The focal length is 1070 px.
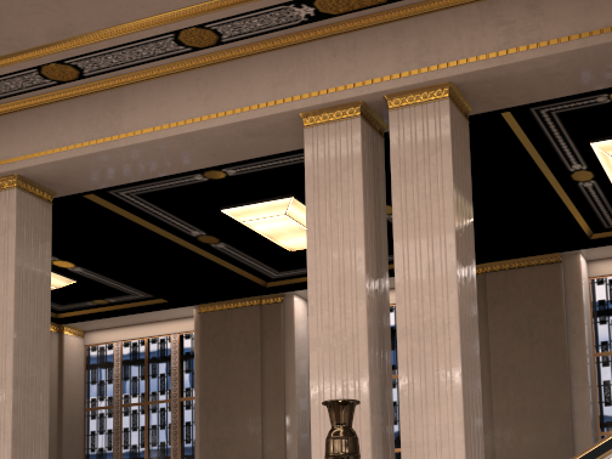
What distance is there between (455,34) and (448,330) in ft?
10.4

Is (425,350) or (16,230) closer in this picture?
(425,350)

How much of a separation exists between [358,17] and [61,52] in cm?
349

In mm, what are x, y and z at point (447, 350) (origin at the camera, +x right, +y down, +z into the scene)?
(1459, 1233, 10968)

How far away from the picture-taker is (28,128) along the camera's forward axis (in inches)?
555

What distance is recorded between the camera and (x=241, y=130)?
510 inches

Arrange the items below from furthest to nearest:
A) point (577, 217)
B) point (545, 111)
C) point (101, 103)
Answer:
point (577, 217) → point (101, 103) → point (545, 111)

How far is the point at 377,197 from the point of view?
12.3 meters

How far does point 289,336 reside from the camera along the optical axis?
771 inches

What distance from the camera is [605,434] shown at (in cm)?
1711

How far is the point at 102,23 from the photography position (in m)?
12.6

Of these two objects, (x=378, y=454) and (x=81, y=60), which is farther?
(x=81, y=60)

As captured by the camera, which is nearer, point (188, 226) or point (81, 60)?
point (81, 60)

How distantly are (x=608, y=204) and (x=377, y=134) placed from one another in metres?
5.00

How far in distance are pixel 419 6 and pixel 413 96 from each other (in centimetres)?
94

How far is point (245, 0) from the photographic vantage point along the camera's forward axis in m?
12.0

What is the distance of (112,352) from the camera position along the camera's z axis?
2193 cm

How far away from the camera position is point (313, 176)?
40.3 feet

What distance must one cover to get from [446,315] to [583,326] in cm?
691

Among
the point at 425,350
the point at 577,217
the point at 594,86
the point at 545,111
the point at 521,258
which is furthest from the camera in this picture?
the point at 521,258

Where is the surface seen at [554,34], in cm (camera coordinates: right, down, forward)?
(254, -197, 1127)

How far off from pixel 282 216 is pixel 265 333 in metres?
4.61

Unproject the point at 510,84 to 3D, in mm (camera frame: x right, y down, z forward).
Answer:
(2214, -1547, 11852)
